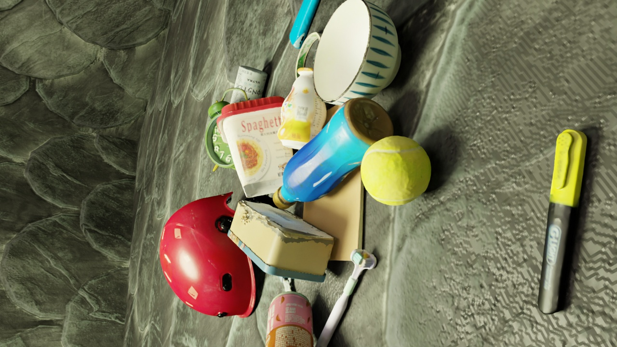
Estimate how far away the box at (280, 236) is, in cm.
58.1
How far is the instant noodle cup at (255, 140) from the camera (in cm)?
67.3
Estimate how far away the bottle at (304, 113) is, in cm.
60.5
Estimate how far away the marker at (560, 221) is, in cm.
29.4
